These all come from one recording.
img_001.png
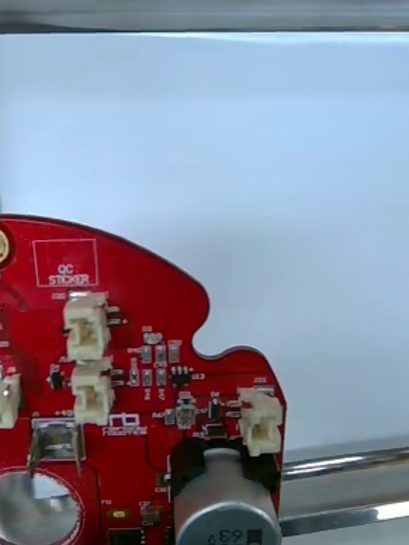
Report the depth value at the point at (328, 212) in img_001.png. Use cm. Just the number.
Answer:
26.5
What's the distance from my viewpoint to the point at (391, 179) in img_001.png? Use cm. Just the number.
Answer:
26.9
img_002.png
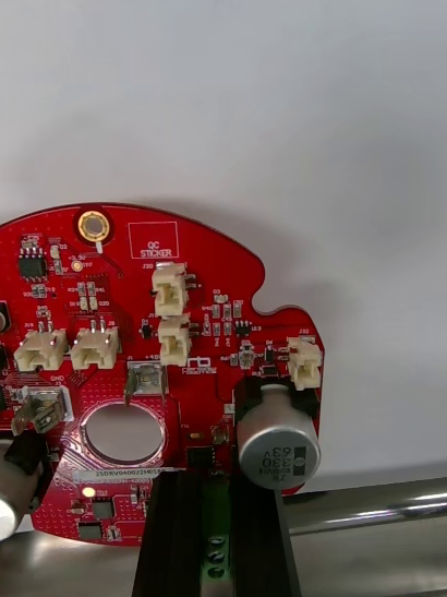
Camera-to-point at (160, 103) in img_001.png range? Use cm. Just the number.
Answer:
23.0
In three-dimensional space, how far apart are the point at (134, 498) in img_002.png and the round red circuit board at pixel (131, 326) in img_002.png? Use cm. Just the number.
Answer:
5.0
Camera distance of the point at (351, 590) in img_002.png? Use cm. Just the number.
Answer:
12.9
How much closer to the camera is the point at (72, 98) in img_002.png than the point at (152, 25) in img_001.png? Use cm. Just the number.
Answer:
13.0
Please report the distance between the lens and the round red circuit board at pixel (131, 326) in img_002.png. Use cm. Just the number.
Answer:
9.5
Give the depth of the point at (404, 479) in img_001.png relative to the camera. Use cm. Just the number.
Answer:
30.1
